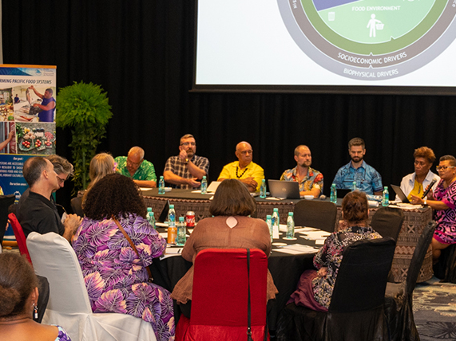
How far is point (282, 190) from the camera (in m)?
7.51
